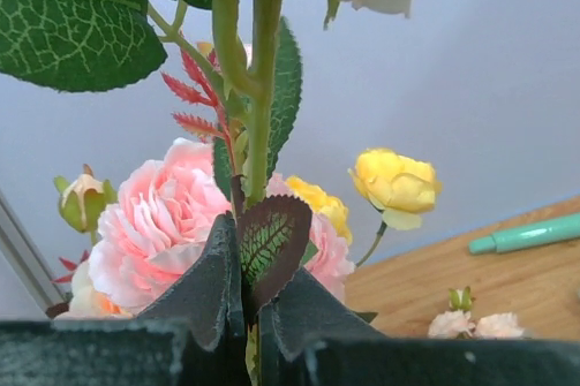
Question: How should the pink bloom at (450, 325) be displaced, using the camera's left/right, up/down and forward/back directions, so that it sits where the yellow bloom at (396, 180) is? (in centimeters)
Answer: left 15.3, then up 18.5, then back 30.9

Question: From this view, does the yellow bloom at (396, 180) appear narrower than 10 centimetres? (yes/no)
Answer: Yes

